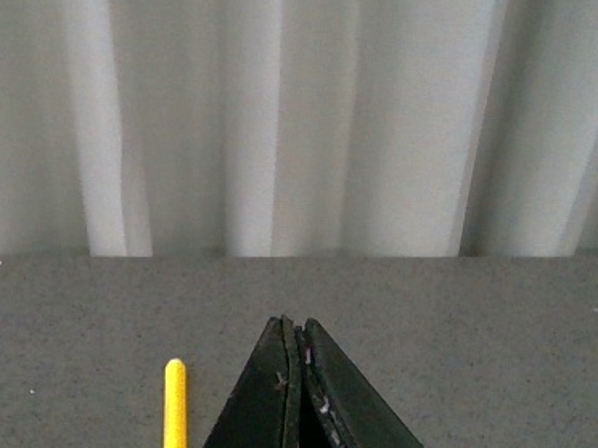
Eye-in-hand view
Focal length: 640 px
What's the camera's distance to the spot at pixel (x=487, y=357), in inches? 20.9 inches
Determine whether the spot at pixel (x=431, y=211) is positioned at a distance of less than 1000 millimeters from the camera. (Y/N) Y
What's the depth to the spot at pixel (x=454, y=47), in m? 0.534 meters
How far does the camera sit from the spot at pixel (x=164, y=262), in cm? 62.0 centimeters
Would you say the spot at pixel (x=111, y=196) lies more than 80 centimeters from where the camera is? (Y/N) N
